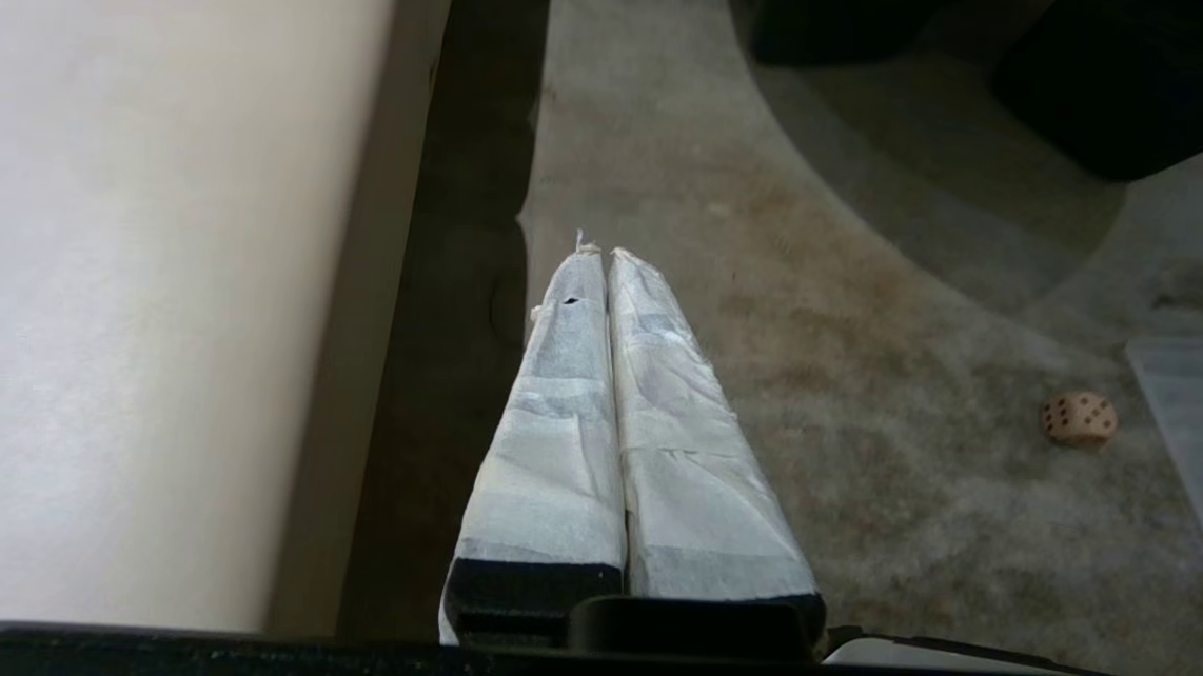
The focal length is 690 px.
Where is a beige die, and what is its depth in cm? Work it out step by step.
Location: (1079, 419)
Endpoints: (1079, 391), (1079, 446)
Size in the image = 446 - 391 = 55 px
True size ≈ 6.2 cm
Depth = focal length * true size / size in the image = 690 * 6.2 / 55 = 77.8 cm
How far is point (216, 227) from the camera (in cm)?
29.5
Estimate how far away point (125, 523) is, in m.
0.240
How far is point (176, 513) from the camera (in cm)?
24.6
